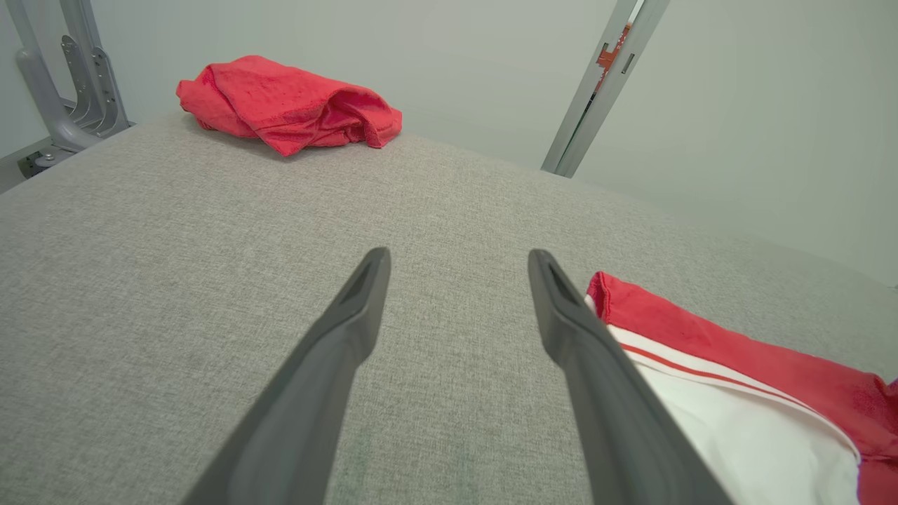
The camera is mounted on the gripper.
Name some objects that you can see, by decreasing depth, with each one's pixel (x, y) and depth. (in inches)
gray metal bracket: [114, 120], 30.0 in
gray metal bracket: [87, 112], 28.8 in
red cloth: [291, 109], 11.2 in

